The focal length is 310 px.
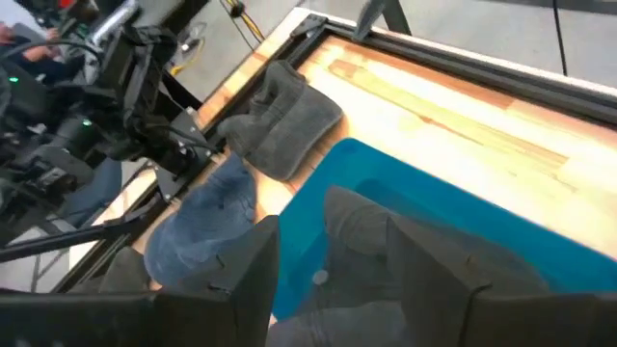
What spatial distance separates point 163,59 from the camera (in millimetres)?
612

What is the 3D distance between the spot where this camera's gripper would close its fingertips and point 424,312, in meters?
0.040

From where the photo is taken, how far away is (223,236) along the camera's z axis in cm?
43.9

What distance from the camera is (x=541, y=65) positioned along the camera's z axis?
3.426ft

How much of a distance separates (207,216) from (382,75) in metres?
0.340

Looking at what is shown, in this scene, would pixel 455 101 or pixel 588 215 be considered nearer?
pixel 588 215

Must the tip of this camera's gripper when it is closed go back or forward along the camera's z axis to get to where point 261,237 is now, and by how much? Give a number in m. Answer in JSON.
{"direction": "back", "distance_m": 0.025}

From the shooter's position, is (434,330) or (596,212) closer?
(434,330)

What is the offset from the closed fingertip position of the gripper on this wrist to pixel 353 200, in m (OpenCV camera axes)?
(0.032, 0.005, 0.180)

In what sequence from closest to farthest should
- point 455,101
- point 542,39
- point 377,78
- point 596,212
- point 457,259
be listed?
1. point 457,259
2. point 596,212
3. point 455,101
4. point 377,78
5. point 542,39

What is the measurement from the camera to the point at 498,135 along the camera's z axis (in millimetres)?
328

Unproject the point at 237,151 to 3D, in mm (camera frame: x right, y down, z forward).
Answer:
(-113, -38, 507)

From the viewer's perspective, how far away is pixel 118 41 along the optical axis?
0.519 m

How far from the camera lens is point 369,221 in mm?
269

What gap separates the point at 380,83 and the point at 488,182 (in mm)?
219

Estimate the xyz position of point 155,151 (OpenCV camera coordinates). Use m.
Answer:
(-0.259, -0.040, 0.531)

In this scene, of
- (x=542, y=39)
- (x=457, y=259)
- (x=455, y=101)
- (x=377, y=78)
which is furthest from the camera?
(x=542, y=39)

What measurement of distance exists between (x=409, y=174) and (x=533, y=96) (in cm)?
16.3

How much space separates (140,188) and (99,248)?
14.1 cm

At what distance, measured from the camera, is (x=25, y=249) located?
1.653 feet

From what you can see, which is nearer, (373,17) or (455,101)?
(455,101)

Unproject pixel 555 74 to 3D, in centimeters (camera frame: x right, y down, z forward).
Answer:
(25.3, -10.2, 31.3)

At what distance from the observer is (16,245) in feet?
1.647

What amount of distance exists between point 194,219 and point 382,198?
0.285 m

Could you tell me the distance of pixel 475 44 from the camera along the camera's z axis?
1.225 meters

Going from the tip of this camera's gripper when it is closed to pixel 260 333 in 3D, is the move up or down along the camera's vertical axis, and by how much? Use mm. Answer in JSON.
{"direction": "down", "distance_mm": 22}

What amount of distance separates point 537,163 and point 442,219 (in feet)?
0.346
